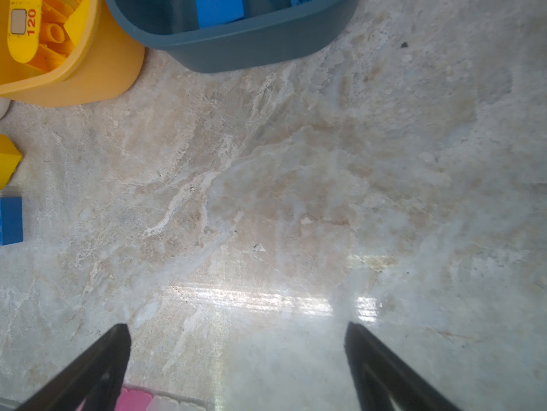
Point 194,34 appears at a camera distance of 0.117 meters.
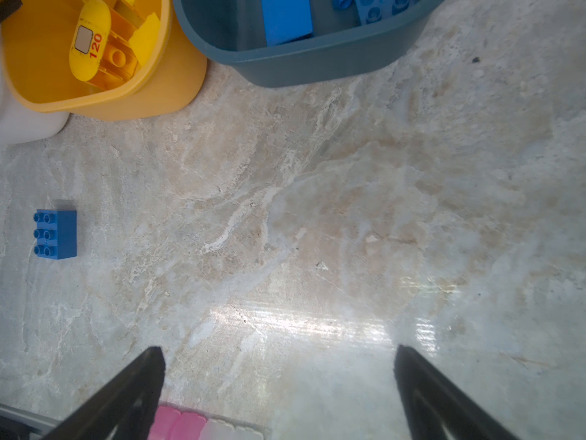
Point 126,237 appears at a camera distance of 0.243 meters.
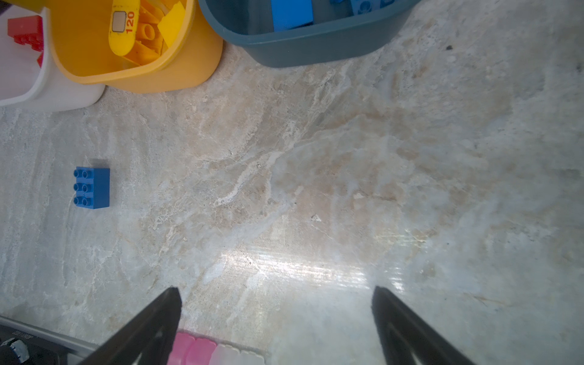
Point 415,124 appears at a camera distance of 0.168 meters.
